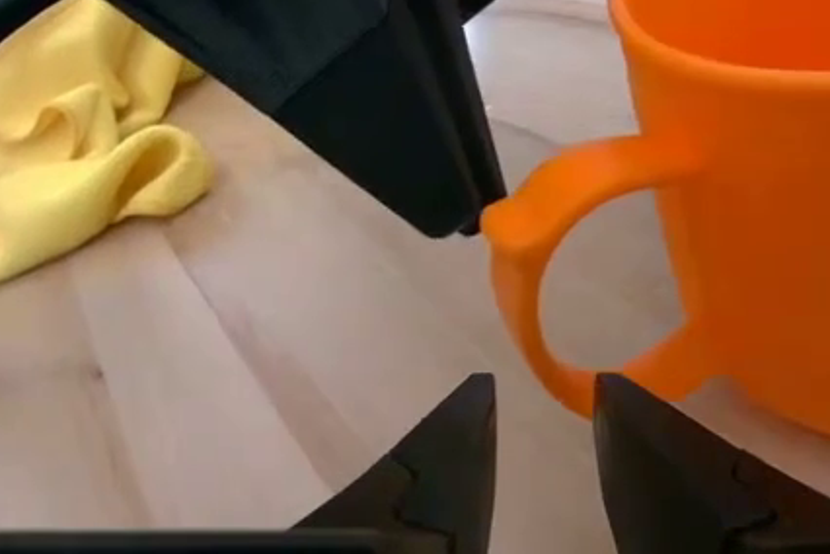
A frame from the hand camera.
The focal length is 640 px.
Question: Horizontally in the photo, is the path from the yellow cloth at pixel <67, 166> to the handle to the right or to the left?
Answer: right

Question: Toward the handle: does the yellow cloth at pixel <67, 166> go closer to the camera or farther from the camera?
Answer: closer

